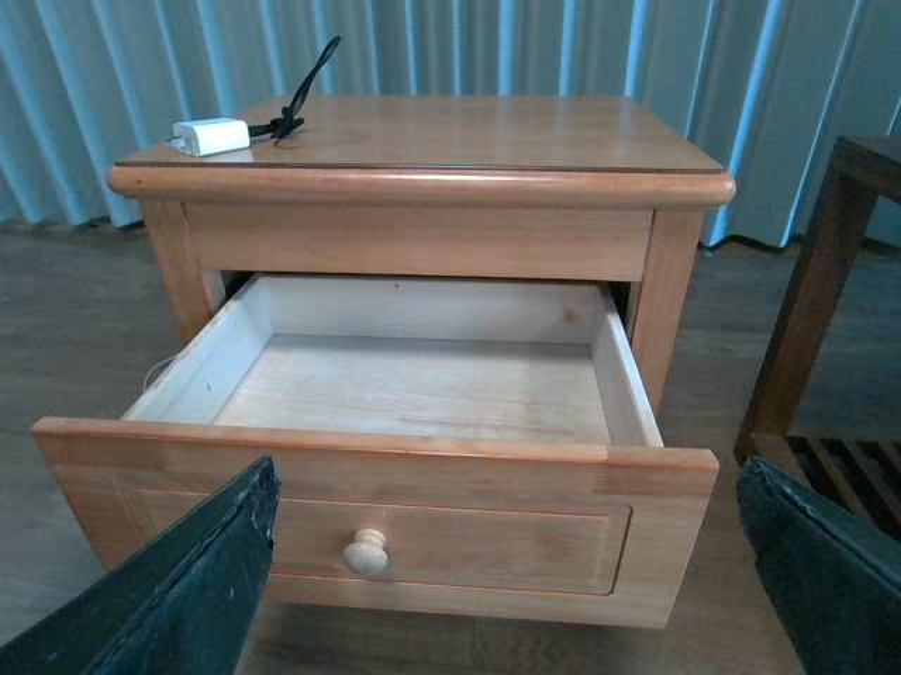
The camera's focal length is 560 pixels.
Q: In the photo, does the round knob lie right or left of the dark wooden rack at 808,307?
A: left
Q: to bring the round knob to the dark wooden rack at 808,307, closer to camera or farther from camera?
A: farther
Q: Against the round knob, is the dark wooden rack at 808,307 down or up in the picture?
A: up
